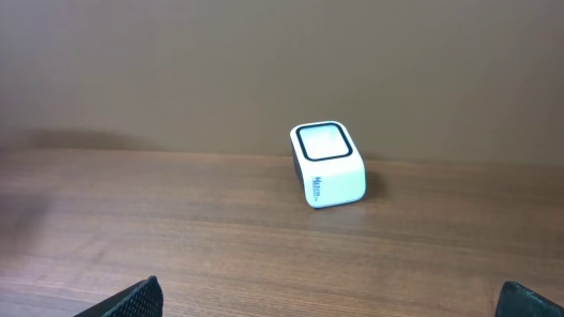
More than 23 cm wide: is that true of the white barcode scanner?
No
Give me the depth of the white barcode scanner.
48.2 cm
